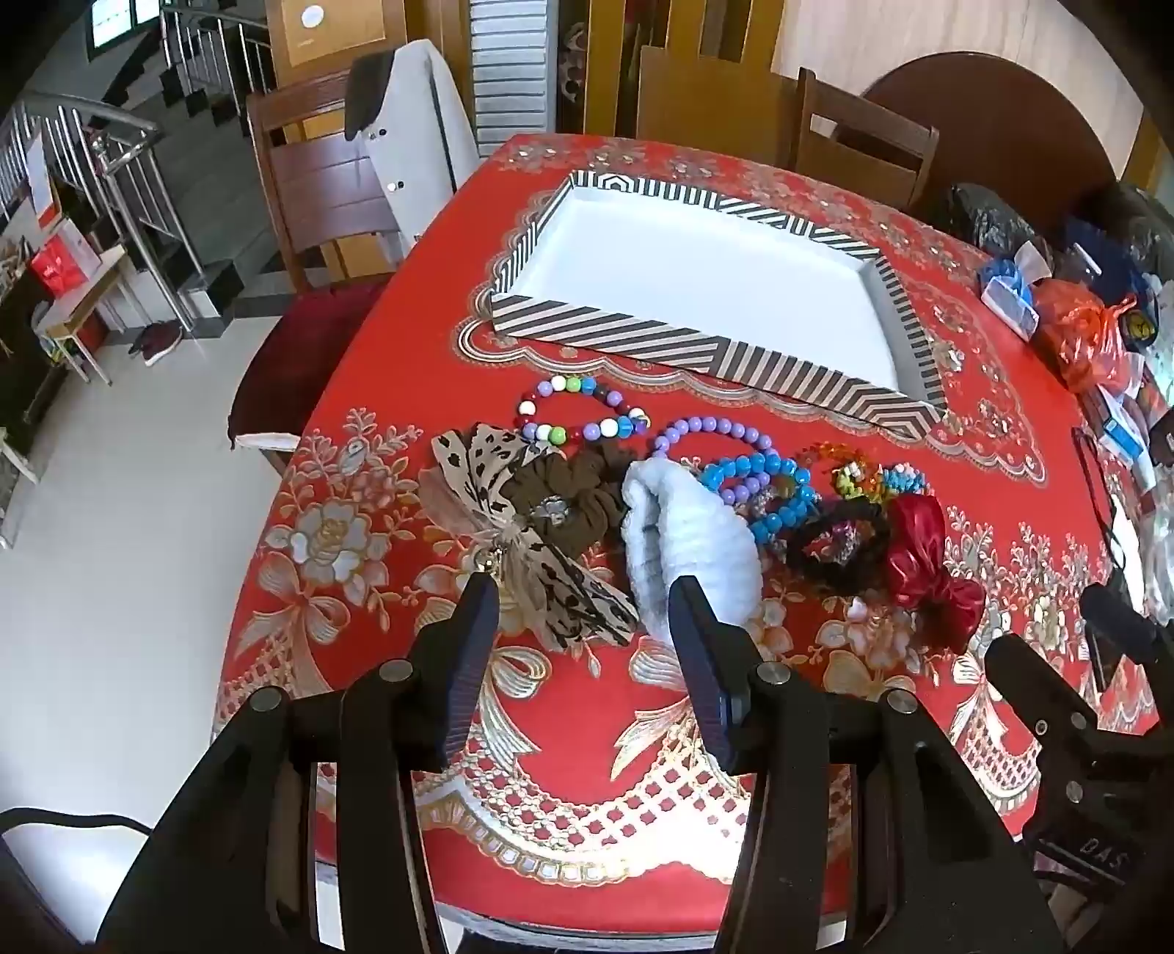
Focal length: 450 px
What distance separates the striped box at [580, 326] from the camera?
~27.0cm
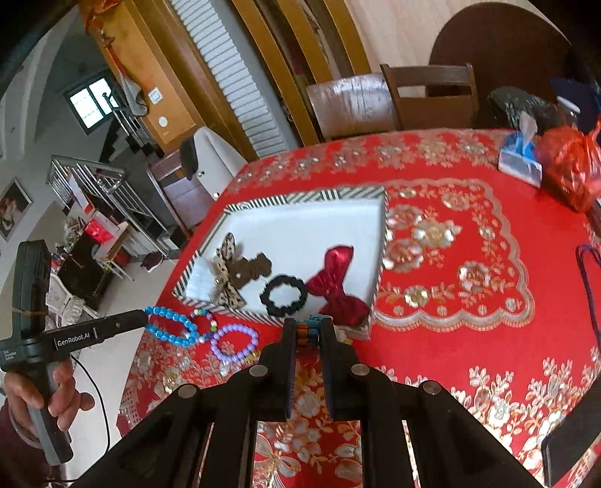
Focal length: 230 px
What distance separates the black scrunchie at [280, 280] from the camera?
~31.1cm
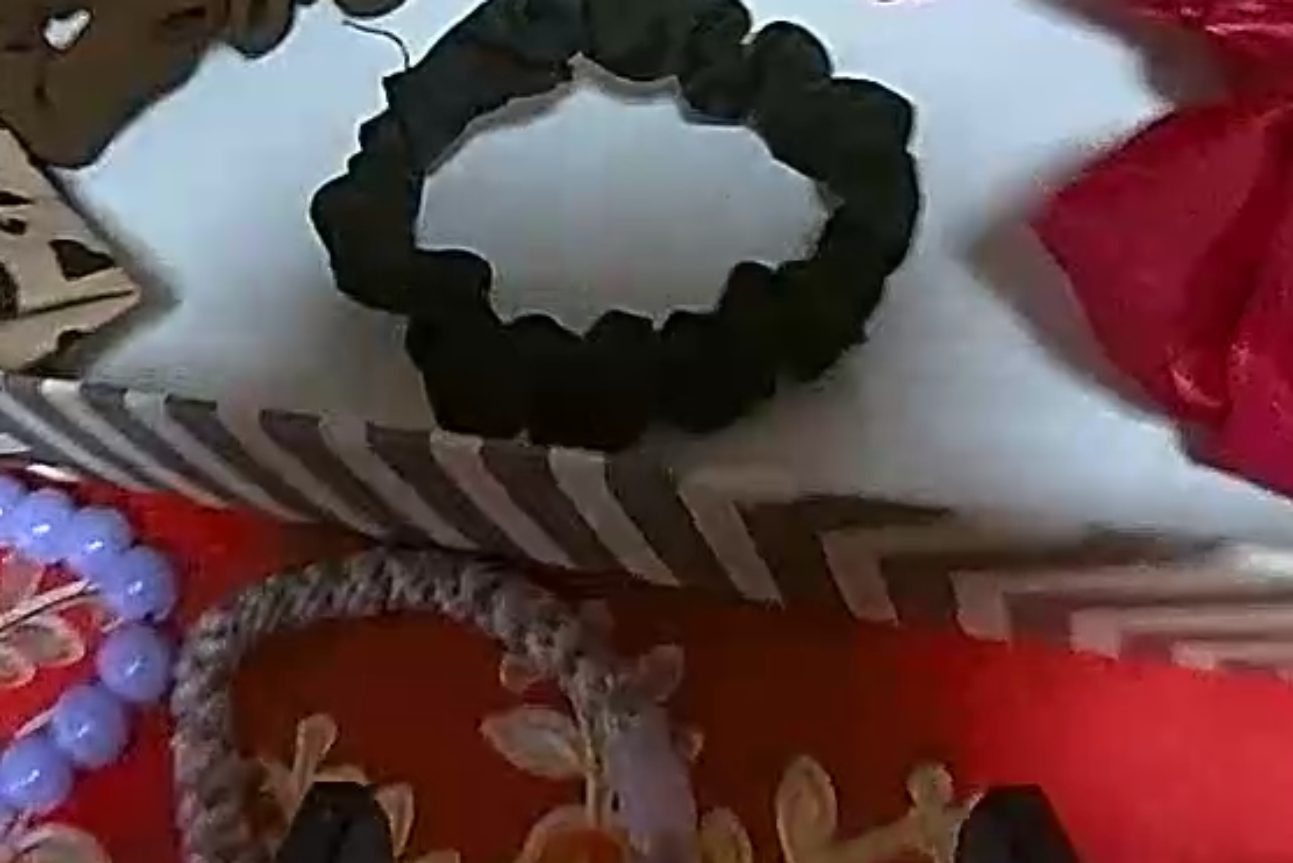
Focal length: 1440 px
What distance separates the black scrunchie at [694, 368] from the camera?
~15.0cm
